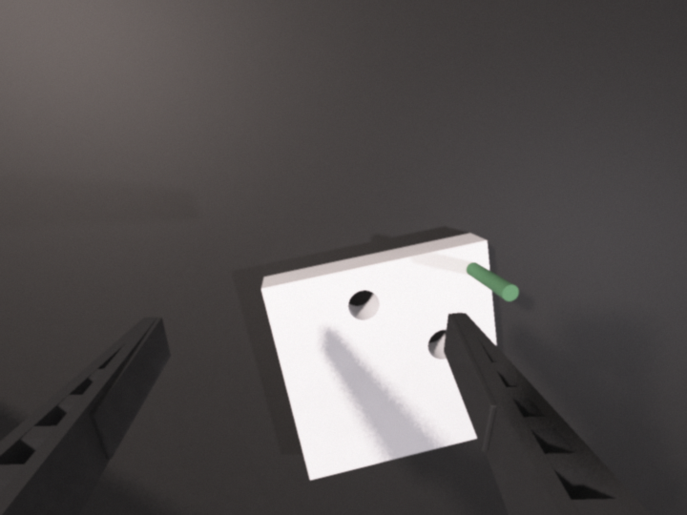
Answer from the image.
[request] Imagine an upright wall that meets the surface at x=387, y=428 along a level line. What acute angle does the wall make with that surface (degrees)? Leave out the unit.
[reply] 90
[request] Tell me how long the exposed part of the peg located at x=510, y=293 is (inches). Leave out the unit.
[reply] 1.7
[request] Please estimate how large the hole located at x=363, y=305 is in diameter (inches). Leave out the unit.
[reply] 0.7
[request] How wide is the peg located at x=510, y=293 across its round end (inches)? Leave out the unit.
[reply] 0.3
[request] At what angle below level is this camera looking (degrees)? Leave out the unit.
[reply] 74
